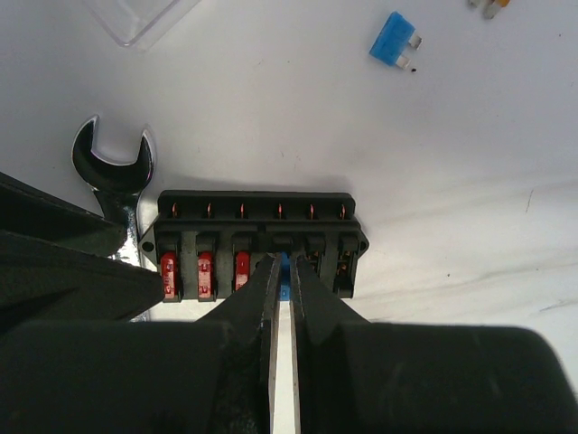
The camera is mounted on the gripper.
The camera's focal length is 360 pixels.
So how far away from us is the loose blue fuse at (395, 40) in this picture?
155 millimetres
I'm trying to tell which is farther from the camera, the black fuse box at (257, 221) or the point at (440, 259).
the point at (440, 259)
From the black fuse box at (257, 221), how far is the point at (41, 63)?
110 millimetres
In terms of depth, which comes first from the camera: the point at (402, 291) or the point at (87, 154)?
the point at (87, 154)
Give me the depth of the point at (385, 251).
198 millimetres
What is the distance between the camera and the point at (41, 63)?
144 millimetres
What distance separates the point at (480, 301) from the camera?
221 millimetres
